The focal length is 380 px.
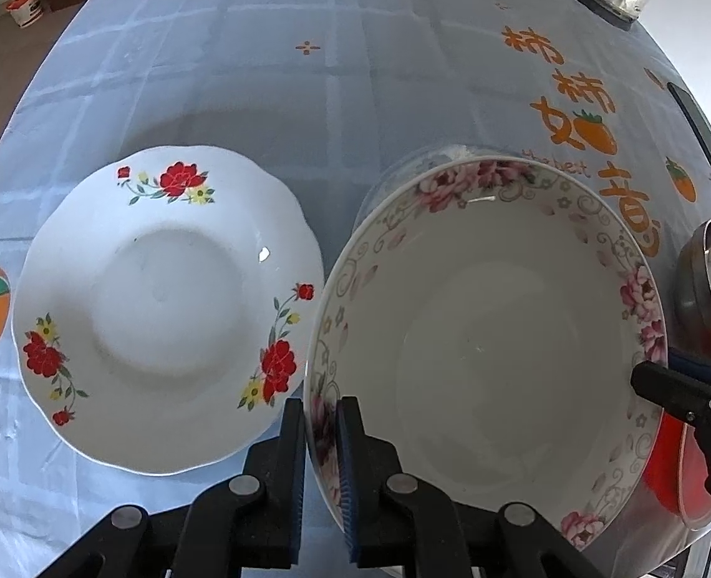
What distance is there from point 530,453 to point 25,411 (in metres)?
0.284

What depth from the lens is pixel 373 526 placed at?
6.6 centimetres

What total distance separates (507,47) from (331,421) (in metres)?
0.394

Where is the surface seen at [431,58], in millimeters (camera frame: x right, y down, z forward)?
(71, -202, 290)

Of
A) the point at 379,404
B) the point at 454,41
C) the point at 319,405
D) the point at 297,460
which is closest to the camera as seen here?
the point at 297,460

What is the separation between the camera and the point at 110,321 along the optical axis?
18.5 centimetres

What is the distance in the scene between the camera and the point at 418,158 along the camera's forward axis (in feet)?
0.810

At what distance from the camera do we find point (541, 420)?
0.504 ft

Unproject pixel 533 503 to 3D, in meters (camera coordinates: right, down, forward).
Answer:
(0.084, 0.095, 0.141)

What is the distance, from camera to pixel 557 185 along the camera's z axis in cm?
14.3

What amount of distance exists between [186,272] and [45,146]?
189mm

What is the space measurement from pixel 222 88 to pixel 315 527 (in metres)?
0.298

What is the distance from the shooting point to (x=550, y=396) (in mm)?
155

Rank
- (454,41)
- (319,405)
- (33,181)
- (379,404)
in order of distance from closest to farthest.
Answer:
(319,405) < (379,404) < (33,181) < (454,41)

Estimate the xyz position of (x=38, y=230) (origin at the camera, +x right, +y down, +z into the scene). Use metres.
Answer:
(-0.219, -0.046, 0.198)

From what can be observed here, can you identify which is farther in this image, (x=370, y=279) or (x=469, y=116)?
(x=469, y=116)

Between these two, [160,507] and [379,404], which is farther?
[160,507]

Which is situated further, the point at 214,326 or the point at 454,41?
the point at 454,41

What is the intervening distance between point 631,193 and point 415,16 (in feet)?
0.873

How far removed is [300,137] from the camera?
24.2 cm

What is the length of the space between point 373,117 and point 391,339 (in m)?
0.181

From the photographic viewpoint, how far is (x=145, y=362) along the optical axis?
18.2 cm

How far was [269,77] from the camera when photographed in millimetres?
258
